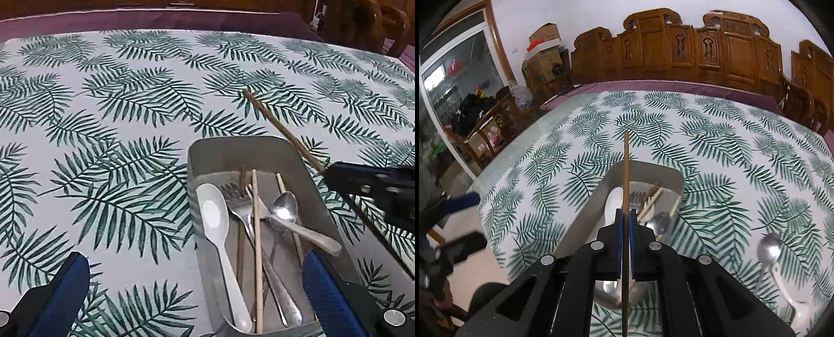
[request] Given the white spoon at (223, 238) and the metal tray at (218, 156), return the one closer to the camera. Tell me briefly.
[reply] Looks like the white spoon.
[request] Between the spot at pixel (203, 308) and the spot at pixel (96, 46), how much farther out is the latter? Tell me briefly.
[reply] My estimate is 35.7 centimeters.
[request] What depth does the camera see the leaf-print table at (44, 156) at? Tell me briefly.
[reply] Estimated at 37.1 centimeters.
[request] Which is farther away in this picture, the spot at pixel (199, 80) or the spot at pixel (117, 146)? Tell me briefly.
[reply] Looks like the spot at pixel (199, 80).
[request] Depth to the spot at pixel (314, 76), please. Tell me briefly.
[reply] Roughly 60.4 centimeters from the viewpoint.
[request] Depth comparison between the spot at pixel (380, 225) and the spot at pixel (160, 270): which is farther? Tell me briefly.
[reply] The spot at pixel (380, 225), I'd say.
[request] Checking: how far is the leaf-print table at (44, 156) from the metal tray at (218, 156)? Tell me briefly.
[reply] 22.5 centimeters or so.
